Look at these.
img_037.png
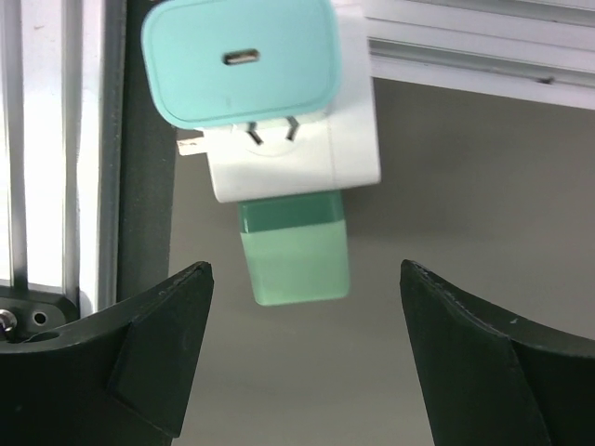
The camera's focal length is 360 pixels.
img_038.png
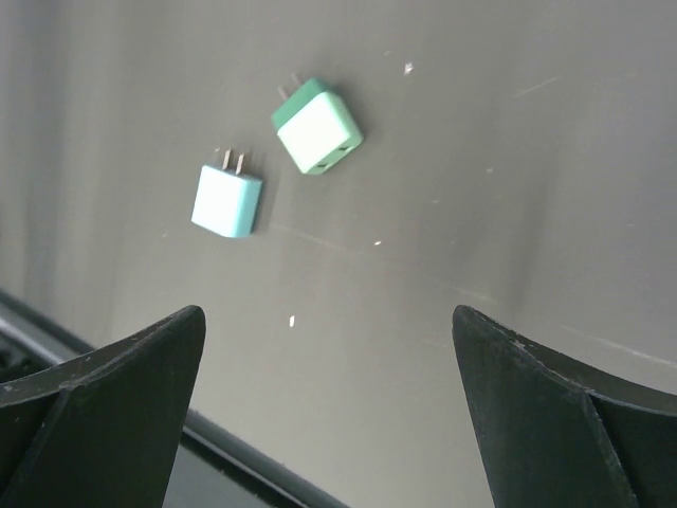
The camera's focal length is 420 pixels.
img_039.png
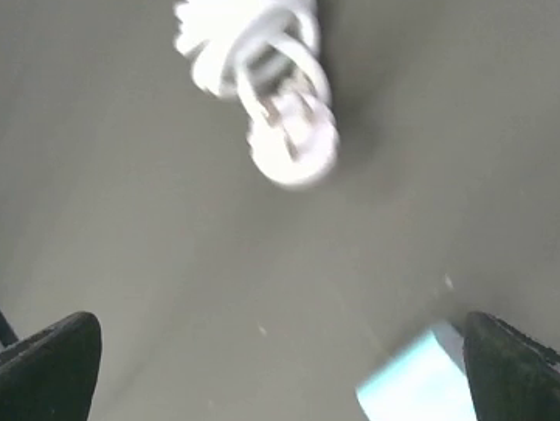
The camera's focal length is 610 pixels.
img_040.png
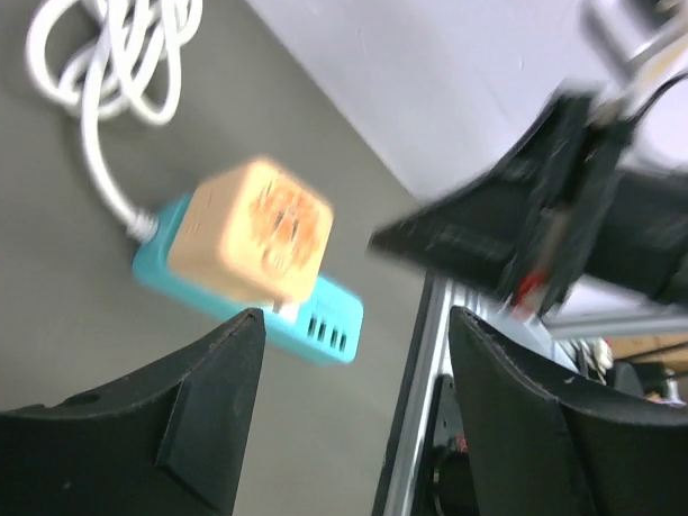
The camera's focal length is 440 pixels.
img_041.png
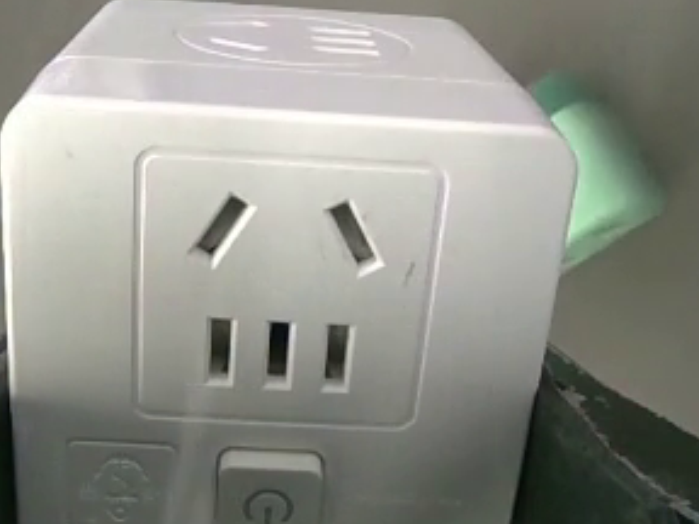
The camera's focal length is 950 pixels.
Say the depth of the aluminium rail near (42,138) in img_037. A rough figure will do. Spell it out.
one hundred eighty-five millimetres
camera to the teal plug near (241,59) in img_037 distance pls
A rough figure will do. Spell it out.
seventy-nine millimetres
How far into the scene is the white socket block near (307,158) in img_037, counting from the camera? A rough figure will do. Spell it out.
one hundred twenty-three millimetres
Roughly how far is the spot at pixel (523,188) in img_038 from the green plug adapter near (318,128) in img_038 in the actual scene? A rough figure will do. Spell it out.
one hundred twenty-two millimetres
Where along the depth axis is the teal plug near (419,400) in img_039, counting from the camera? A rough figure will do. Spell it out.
two hundred twenty-two millimetres
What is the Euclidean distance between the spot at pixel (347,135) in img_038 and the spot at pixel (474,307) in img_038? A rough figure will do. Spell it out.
one hundred twenty-six millimetres
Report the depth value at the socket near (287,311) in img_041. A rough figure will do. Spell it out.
ninety-nine millimetres
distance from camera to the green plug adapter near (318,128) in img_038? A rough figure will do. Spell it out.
two hundred fifty millimetres
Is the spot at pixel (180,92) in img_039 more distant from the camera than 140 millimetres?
yep
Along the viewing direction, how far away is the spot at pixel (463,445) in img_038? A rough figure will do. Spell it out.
two hundred fifty-eight millimetres
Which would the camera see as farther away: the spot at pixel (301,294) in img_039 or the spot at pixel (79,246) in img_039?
the spot at pixel (79,246) in img_039
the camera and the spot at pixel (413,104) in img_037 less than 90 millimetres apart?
nope
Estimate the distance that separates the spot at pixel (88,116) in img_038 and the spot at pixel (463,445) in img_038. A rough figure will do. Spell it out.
four hundred twenty millimetres
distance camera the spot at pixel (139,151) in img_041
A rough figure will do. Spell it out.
ninety-one millimetres
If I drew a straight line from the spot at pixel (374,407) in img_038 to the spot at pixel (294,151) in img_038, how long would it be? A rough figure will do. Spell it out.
one hundred seventy-nine millimetres
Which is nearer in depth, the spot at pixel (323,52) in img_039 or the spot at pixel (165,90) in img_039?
the spot at pixel (323,52) in img_039
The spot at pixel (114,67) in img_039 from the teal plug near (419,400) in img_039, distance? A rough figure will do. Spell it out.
two hundred thirty-two millimetres
